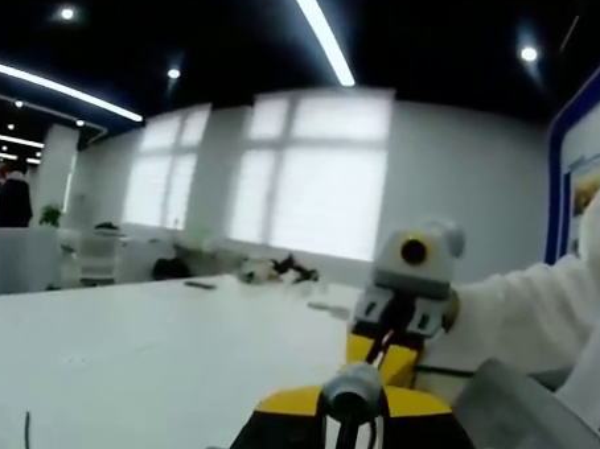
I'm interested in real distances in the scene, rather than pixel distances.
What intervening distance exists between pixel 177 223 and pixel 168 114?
63.19 inches

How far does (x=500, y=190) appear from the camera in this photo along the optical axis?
191.6 centimetres

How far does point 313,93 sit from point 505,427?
2.938 m

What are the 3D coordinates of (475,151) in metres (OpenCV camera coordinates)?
(1.469, -0.692, 2.028)

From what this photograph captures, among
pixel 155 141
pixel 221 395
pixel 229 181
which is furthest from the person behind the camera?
pixel 155 141

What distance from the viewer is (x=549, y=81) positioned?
151.2cm

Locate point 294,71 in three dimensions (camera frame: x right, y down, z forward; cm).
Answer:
(-13.1, -167.9, 276.3)

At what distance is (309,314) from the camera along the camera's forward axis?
1.134 metres

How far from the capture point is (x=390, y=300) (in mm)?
236

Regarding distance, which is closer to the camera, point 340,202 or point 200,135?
point 340,202

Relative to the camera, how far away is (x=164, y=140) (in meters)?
3.383

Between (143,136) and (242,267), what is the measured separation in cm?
317.0

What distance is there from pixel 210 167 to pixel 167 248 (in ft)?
4.503

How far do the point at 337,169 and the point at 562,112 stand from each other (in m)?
2.166

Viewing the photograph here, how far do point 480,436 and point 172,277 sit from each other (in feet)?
5.465

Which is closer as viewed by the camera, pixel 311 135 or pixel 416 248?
pixel 416 248

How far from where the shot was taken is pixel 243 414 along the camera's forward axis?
396 mm

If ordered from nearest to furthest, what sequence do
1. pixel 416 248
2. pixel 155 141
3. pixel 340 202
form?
pixel 416 248
pixel 340 202
pixel 155 141

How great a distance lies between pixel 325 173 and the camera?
8.284 ft

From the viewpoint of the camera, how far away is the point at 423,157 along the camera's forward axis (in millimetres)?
2193

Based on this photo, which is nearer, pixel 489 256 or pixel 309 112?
pixel 489 256

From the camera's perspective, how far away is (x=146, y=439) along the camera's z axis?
0.891ft

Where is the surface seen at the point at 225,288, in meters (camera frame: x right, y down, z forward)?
(-0.409, 0.330, 1.443)
